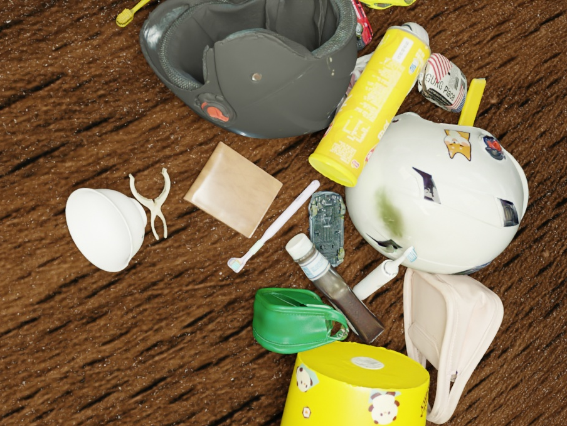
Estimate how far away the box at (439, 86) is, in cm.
90.0
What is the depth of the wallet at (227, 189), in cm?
85.4
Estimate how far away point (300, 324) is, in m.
0.799
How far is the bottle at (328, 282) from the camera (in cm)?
86.7
